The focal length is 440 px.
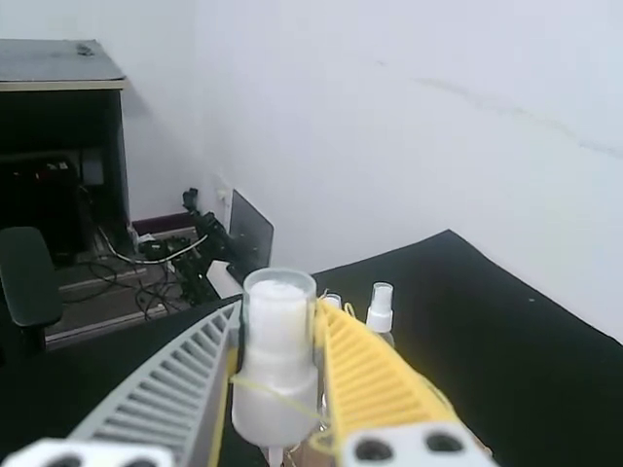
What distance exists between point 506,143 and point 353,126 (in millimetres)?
385

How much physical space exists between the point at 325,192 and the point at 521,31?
0.601 metres

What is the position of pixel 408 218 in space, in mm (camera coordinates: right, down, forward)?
(222, -20, 910)

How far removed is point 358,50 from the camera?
950mm

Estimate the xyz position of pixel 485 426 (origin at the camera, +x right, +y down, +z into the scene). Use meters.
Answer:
(0.198, 0.213, 0.476)

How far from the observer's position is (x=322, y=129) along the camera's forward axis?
3.671 feet

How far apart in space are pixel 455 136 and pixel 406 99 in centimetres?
13.6

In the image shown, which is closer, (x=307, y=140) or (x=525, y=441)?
(x=525, y=441)

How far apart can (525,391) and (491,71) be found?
473 mm

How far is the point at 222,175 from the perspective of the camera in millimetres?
1759

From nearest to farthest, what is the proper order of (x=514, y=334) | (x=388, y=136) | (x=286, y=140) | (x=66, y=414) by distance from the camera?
(x=66, y=414) < (x=514, y=334) < (x=388, y=136) < (x=286, y=140)

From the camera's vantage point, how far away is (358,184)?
3.386 ft

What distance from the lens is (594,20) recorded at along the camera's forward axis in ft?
1.837

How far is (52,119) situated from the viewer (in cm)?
175.4

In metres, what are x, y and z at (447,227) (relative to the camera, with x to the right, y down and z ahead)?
(0.275, -0.002, 0.830)

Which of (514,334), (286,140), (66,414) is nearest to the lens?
(66,414)

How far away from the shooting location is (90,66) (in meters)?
1.644

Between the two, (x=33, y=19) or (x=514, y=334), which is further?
(x=33, y=19)

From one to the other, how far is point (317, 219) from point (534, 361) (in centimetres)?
70.7

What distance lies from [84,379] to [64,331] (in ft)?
3.398

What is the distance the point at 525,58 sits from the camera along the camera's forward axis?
0.647 metres

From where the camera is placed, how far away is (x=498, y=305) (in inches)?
26.42

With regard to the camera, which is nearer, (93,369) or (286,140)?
(93,369)
